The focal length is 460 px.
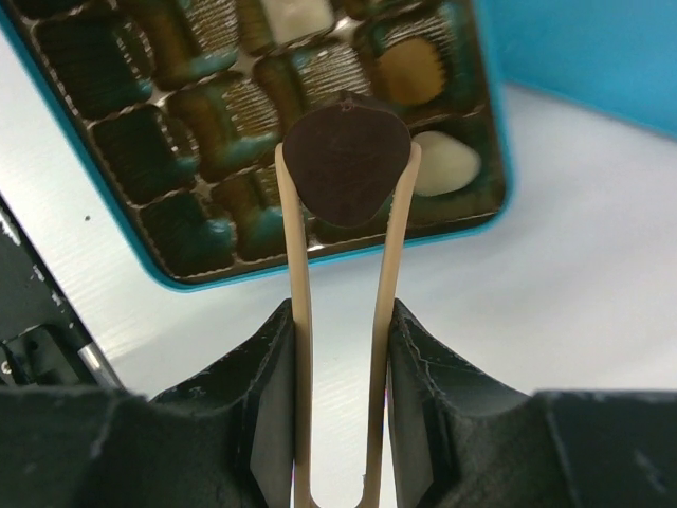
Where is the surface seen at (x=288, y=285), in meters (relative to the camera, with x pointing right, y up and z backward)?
(-0.032, -0.020, -0.291)

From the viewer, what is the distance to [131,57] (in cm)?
22.1

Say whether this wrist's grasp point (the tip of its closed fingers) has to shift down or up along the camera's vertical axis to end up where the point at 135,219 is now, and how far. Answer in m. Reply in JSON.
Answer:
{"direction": "up", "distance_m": 0.034}

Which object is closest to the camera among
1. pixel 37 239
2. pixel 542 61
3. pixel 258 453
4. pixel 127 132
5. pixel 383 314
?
pixel 258 453

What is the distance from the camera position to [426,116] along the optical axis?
0.768 ft

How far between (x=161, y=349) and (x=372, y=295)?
14.5 centimetres

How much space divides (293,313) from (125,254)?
210 mm

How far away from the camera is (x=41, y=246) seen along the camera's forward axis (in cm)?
29.6

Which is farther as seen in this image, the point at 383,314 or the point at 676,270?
the point at 676,270

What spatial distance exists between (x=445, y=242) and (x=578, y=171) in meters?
0.088

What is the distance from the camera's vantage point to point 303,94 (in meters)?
0.231

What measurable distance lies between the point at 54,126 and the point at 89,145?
0.087m

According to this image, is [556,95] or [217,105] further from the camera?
[556,95]

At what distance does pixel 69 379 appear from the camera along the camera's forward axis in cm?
30.6

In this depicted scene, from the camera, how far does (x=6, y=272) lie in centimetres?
29.9

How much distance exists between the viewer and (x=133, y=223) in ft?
0.754

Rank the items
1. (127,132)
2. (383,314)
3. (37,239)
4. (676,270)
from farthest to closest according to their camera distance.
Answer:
(37,239)
(676,270)
(127,132)
(383,314)

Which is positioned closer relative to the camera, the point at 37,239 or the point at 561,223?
the point at 561,223

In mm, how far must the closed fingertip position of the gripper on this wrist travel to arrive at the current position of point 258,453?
87

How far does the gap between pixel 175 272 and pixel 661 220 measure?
11.12 inches

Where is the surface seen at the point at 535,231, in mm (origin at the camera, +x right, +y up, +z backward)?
(120, 14, -275)

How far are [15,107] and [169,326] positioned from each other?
0.533 ft

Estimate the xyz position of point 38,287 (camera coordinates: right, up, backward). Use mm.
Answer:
(-196, -22, -300)

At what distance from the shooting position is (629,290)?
0.279 m

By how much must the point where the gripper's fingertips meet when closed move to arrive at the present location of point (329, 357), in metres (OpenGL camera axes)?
(-0.007, -0.050, -0.149)

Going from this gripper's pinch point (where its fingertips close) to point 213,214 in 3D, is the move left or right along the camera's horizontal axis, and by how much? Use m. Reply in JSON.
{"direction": "left", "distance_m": 0.068}

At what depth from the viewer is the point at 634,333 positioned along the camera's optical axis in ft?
0.932
